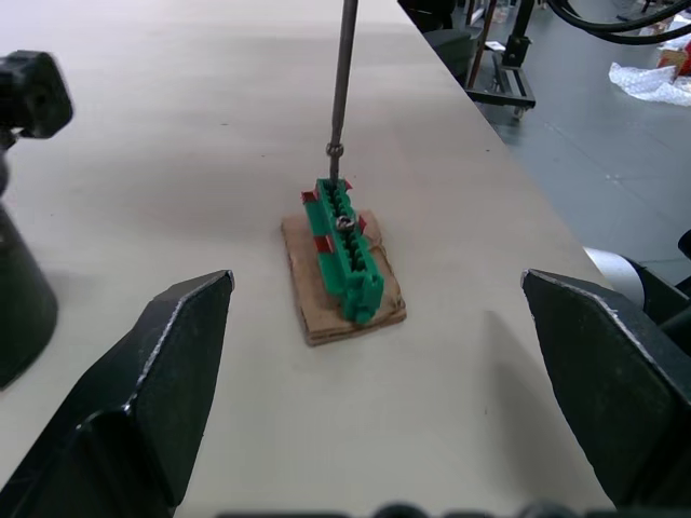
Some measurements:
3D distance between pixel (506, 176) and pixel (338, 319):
10.5 cm
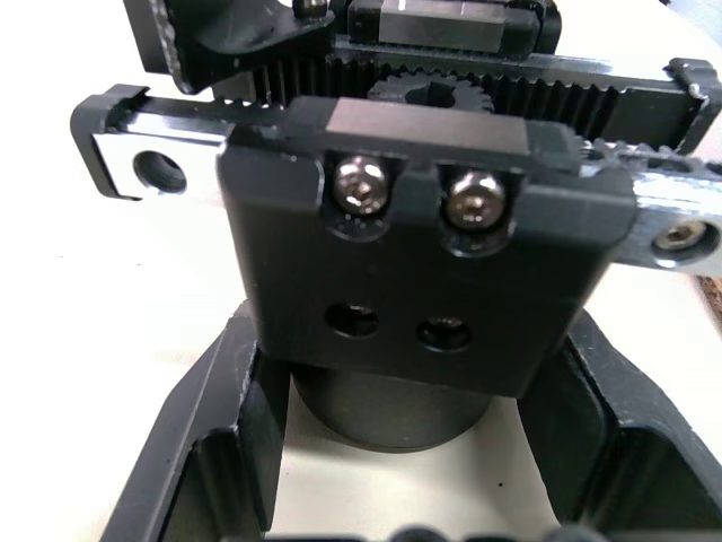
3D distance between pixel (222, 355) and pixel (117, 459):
4.0 cm
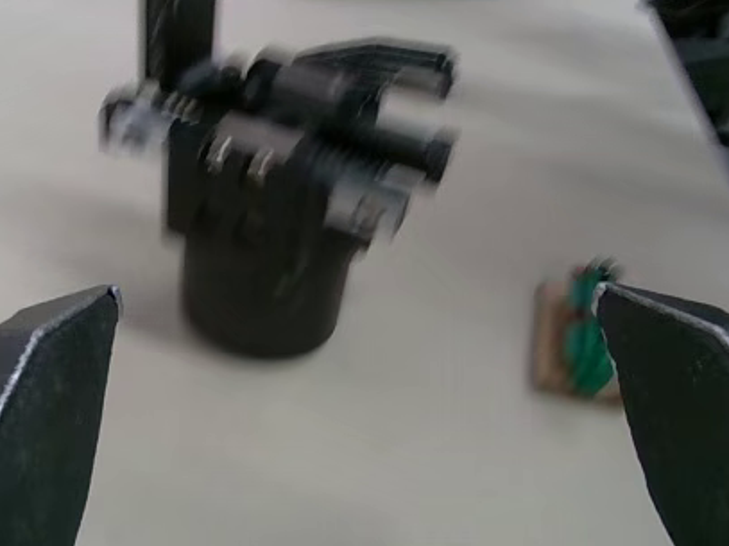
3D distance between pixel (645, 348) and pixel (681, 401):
1.0 cm
